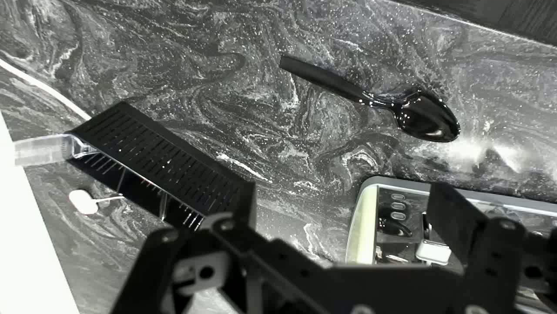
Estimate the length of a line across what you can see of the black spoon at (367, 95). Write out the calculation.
Real size ≈ 23.1 cm
Edges: (279, 65), (459, 127)
Apparent size = √((459 − 279)² + (127 − 65)²) = 190 px
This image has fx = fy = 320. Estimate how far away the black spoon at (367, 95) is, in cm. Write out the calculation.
Distance = focal length × real size ÷ apparent size = 320 × 23.1 ÷ 190 = 38.9 cm
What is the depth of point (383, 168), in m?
0.45
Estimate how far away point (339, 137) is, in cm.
44.4
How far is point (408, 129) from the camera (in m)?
0.39
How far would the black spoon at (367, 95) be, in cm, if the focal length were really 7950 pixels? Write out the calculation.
Distance = focal length × real size ÷ apparent size = 7950 × 23.1 ÷ 190 = 966.6 cm
